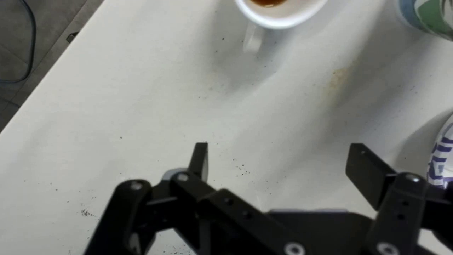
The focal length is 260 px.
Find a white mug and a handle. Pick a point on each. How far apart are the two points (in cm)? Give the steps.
White mug: pixel (282, 16), depth: about 16.8 cm
Handle: pixel (255, 30), depth: about 20.3 cm
Difference across the image: about 1.4 cm
Depth difference = 20.3 - 16.8 = 3.5 cm
Straight-line distance = sqrt(difference across the image^2 + depth difference^2) = sqrt(1.4^2 + 3.5^2) = 3.8 cm
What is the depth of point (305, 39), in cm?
21.0
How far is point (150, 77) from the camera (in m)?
0.214
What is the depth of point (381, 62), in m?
0.223
